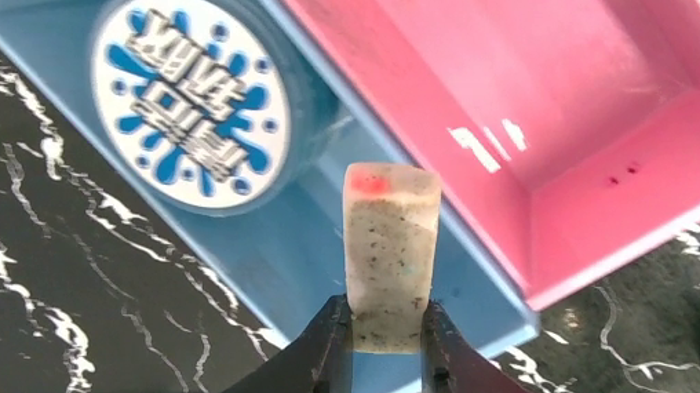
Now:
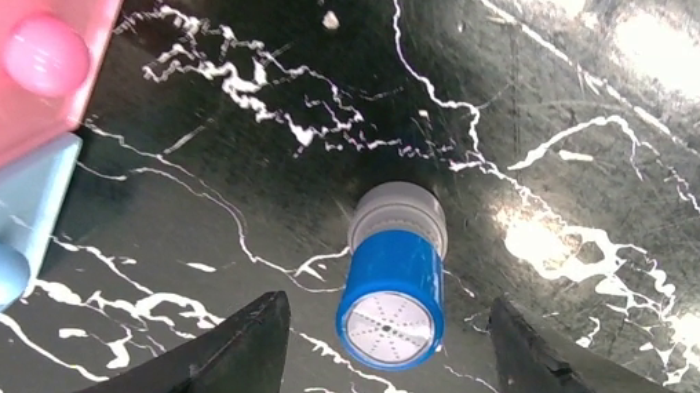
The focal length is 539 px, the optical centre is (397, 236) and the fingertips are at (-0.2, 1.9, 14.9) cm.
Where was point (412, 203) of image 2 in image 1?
out of view
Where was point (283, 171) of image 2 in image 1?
[678, 293]
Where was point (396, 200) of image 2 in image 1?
out of view
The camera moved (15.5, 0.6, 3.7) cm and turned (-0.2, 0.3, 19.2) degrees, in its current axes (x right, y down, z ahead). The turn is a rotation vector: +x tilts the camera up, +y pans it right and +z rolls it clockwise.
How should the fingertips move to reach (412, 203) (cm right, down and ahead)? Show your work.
Match in image 1: out of view, so can't triangulate
Depth ≈ 17.1 cm
Right of the camera = (x - centre x) · depth / focal length = (412 - 397) · 17.1 / 539 = 0.5 cm
Down from the camera = (y - centre y) · depth / focal length = (203 - 236) · 17.1 / 539 = -1.0 cm
From the fingertips = (right, down, depth) - fingertips = (0.5, -1.0, 17.1) - (-0.2, 1.9, 14.9) = (0.7, -2.9, 2.2) cm
Between the fingers? no
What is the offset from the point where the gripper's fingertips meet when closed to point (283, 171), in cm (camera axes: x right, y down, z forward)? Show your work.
Match in image 1: (678, 293)
Lens distortion: small
Corrected for the turn = (678, 293) rotated by (0.2, -0.3, -19.2) degrees = (677, 196)
Disparity in x = 677 - 283 = 394 px
Pixels from centre = 677 - 397 = 280 px
Depth = (focal length · move right - pixels from centre · move ahead) / disparity = (539 · 15.5 - 280 · 3.7) / 394 = (8354.5 - 1036) / 394 = 7318.5 / 394 = 18.6 cm
Right of the camera = (x - centre x) · depth / focal length = (283 - 397) · 18.6 / 539 = -3.9 cm
Down from the camera = (y - centre y) · depth / focal length = (171 - 236) · 18.6 / 539 = -2.2 cm
From the fingertips = (right, down, depth) - fingertips = (-3.9, -2.2, 18.6) - (-0.2, 1.9, 14.9) = (-3.7, -4.1, 3.7) cm
Between the fingers? no
